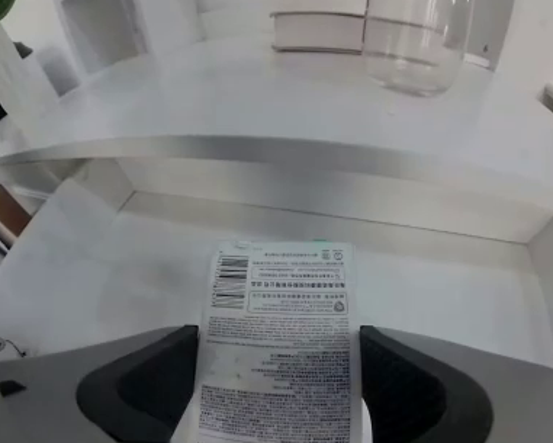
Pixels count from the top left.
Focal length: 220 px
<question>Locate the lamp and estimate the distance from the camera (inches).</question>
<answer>I can't tell, because I don't see any lamp.</answer>
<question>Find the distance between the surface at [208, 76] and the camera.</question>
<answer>The depth is 8.3 in.</answer>
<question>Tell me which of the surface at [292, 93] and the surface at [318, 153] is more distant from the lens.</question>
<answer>The surface at [292, 93], by depth.</answer>
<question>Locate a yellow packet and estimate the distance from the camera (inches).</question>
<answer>There isn't a yellow packet in this view.</answer>
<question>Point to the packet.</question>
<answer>[279, 326]</answer>
